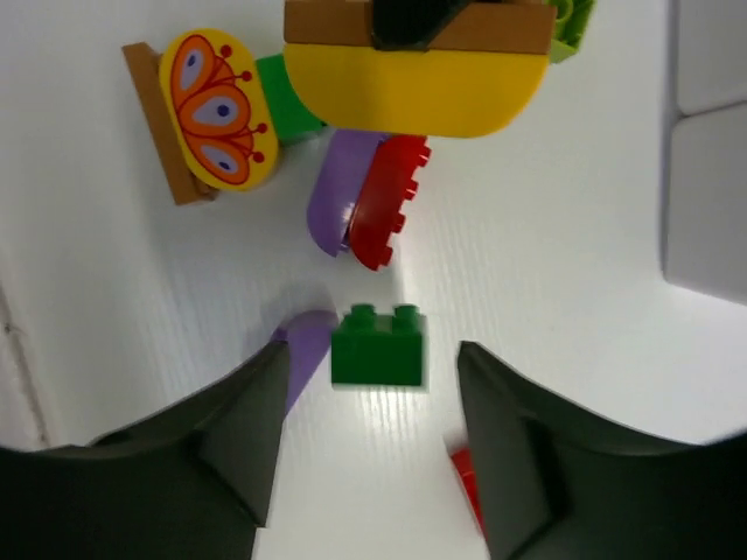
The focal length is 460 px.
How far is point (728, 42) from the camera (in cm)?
20.6
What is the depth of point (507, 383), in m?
0.105
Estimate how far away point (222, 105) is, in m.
0.184
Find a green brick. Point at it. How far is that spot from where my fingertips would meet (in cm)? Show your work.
Where the fingertips would meet: pixel (373, 352), depth ≈ 14.9 cm
Green brick: pixel (377, 349), depth ≈ 14.5 cm
Ahead = object depth - fingertip depth = 14.5 - 14.9 = -0.4 cm
Right of the fingertips ≈ 0.1 cm
Down from the fingertips ≈ -0.2 cm
Distance = sqrt(ahead^2 + right^2 + down^2) = sqrt((-0.4)^2 + 0.1^2 + (-0.2)^2) = 0.5 cm
